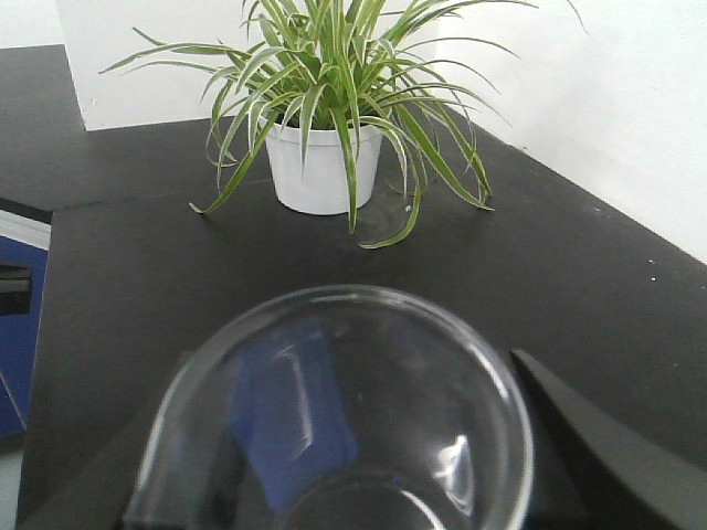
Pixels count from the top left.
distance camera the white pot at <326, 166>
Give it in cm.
Around 70.2 centimeters
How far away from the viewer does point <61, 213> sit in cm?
Around 77.3 centimeters
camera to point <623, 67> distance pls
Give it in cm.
Around 73.1 centimeters
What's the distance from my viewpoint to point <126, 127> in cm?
Around 105.8 centimeters
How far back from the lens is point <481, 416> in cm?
Around 10.8 centimeters
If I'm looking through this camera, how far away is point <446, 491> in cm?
Around 11.0 centimeters
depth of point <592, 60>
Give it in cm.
Around 77.7 centimeters
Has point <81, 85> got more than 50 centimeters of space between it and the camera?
Yes
